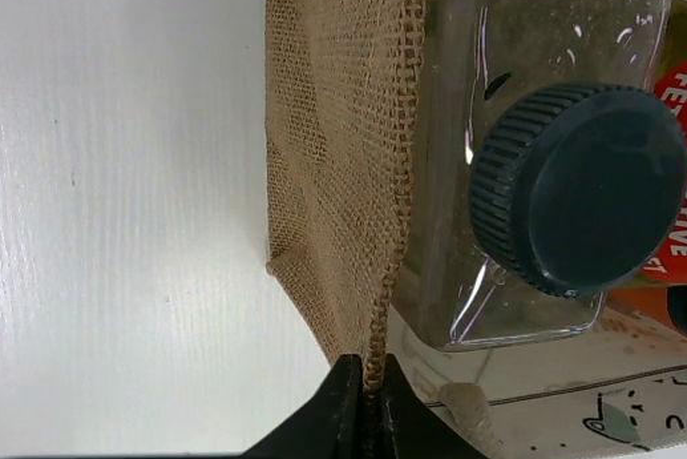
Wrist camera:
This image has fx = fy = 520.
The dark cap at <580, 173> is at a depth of 7.9 centimeters.
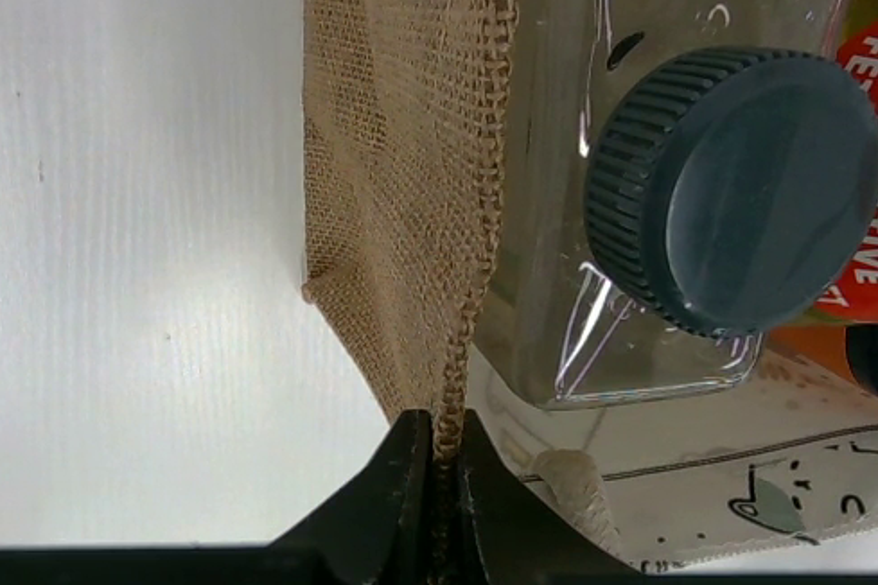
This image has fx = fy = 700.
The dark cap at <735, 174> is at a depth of 7.9 centimeters.
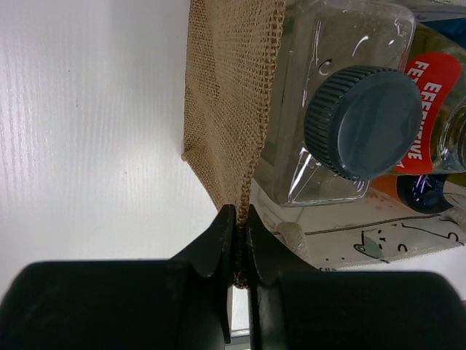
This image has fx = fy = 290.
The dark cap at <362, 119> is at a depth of 8.1 centimeters.
